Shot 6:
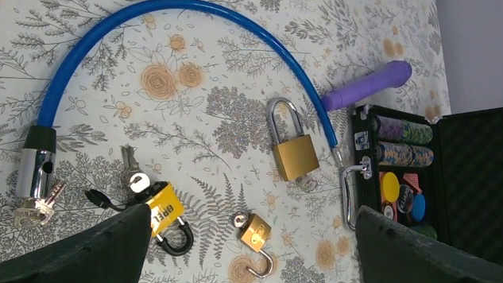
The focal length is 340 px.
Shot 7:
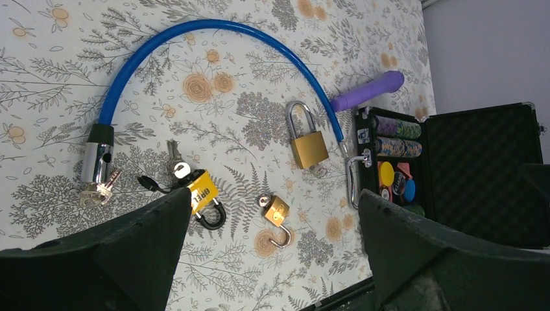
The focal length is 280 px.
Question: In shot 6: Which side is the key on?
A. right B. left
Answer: B

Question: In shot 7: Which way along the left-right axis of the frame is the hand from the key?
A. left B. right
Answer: B

